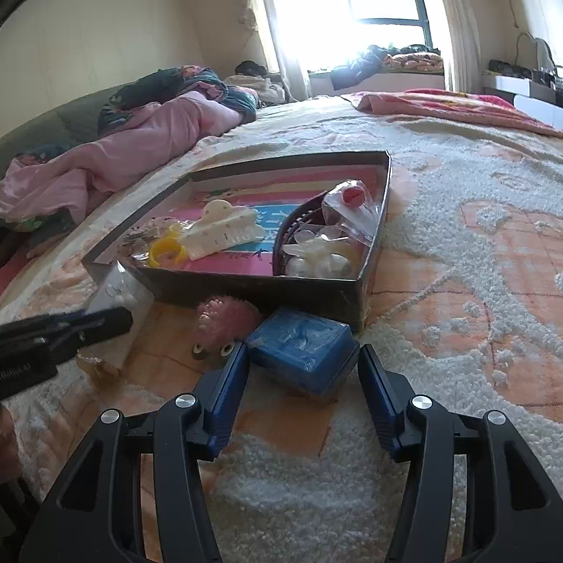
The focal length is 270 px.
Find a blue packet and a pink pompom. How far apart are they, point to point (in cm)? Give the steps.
Blue packet: at (309, 352), depth ≈ 10.0 cm
Pink pompom: at (227, 319), depth ≈ 12.7 cm
Offset in the image plane ≈ 4.0 cm
Depth offset = 12.7 - 10.0 = 2.7 cm
Straight-line distance = √(offset in the image plane² + depth offset²) = √(4.0² + 2.7²) = 4.8 cm
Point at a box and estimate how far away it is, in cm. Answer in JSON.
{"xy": [295, 179], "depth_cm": 31.8}
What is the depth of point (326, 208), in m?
0.161
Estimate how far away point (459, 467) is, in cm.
7.1
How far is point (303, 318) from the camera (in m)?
0.120
